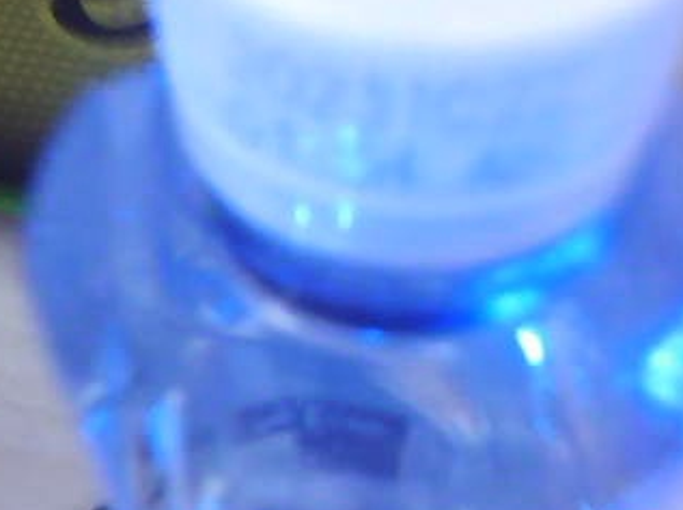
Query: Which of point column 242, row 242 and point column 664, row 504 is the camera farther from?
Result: point column 664, row 504
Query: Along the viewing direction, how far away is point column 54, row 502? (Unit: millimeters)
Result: 217
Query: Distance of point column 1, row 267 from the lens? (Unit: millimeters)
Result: 258
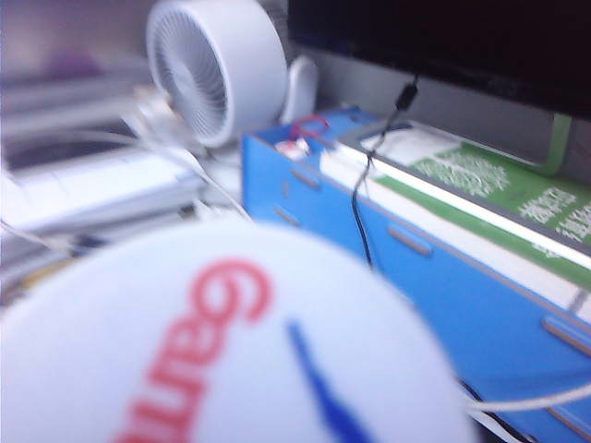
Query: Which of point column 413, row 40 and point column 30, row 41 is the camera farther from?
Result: point column 30, row 41
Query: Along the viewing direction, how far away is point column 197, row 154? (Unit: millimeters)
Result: 653
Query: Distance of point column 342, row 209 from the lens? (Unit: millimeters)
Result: 397
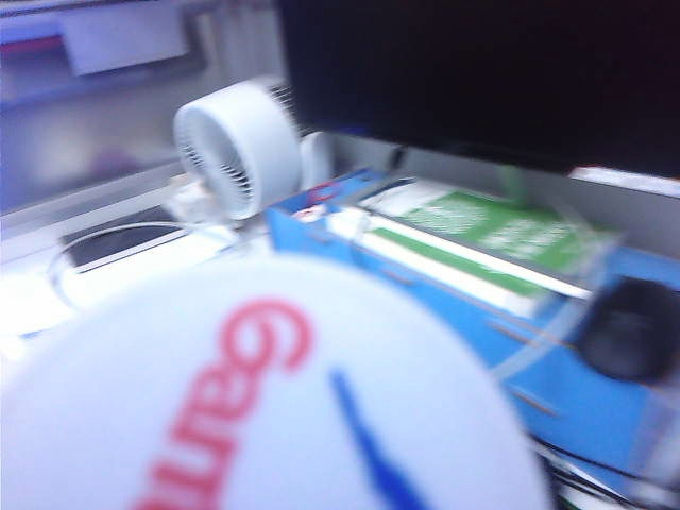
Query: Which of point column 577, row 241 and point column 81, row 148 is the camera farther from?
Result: point column 81, row 148
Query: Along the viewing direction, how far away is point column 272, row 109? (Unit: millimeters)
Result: 725
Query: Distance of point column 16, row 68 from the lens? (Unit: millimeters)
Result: 690
